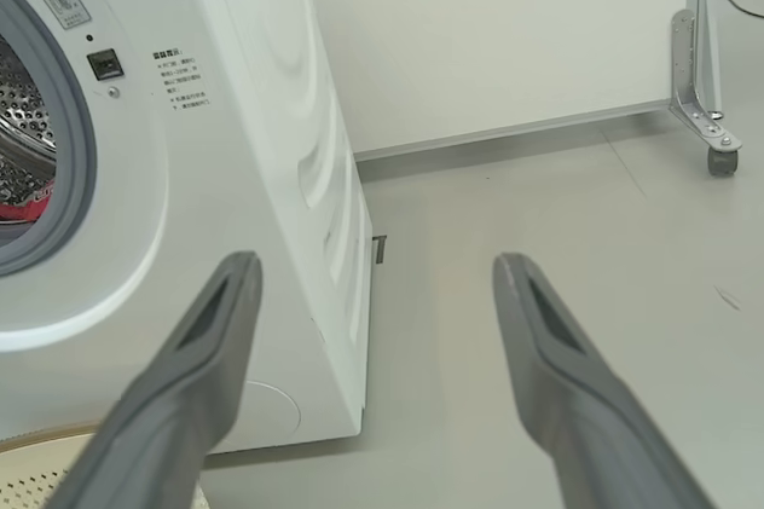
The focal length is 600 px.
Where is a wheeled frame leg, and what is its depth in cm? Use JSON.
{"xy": [699, 117], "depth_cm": 100.0}
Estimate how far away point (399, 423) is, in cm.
69.3
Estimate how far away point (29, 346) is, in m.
0.582
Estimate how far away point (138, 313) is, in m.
0.557
